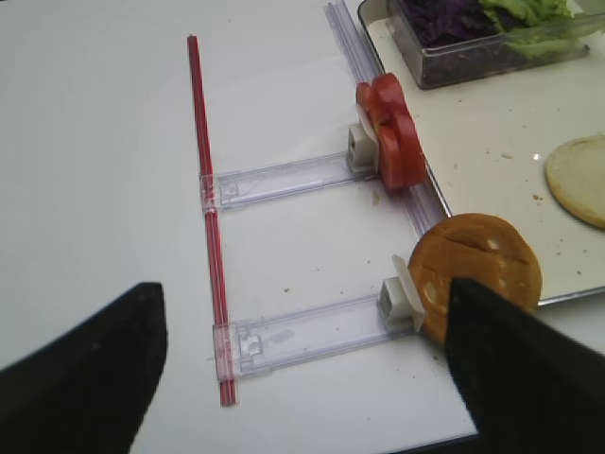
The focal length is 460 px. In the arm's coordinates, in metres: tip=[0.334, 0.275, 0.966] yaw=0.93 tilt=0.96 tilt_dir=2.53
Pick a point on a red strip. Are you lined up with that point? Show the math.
Red strip: at (213, 232)
Where the gripper would land if lowered straight down: (317, 427)
Offset right in the picture ≈ -0.077 m
Offset up in the picture ≈ 0.135 m
Picture right, in the arm's axes = (cos(yaw), sin(yaw)) = (cos(0.93), sin(0.93)) = (0.598, 0.802)
Picture up, in the arm's axes = (-sin(yaw), cos(yaw)) = (-0.802, 0.598)
Move = offset right × picture right + offset up × picture up = -0.077 × (0.598, 0.802) + 0.135 × (-0.802, 0.598) = (-0.154, 0.019) m
Target = tip + move = (0.334, 0.275) + (-0.154, 0.019) = (0.180, 0.294) m
Distance to move = √((-0.154)² + 0.019²) = 0.155 m
Lined up (within 0.02 m)? 0.155 ≥ 0.02, so no
